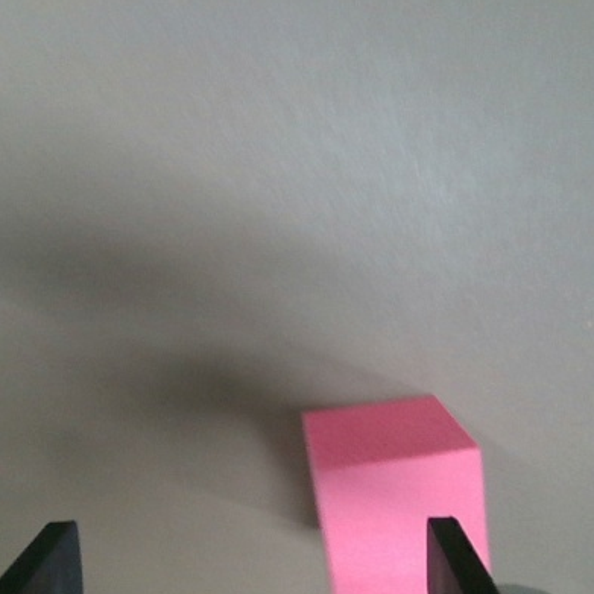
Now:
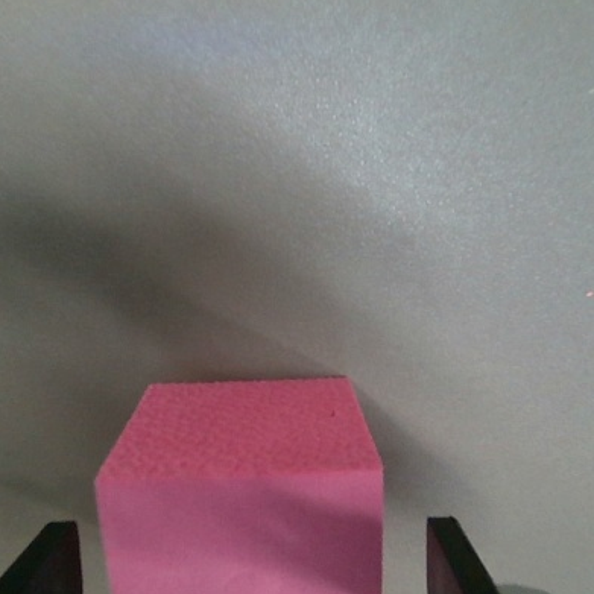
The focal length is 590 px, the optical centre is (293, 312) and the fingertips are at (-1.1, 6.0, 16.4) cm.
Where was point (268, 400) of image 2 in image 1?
[389, 414]
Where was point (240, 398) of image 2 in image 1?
[371, 416]
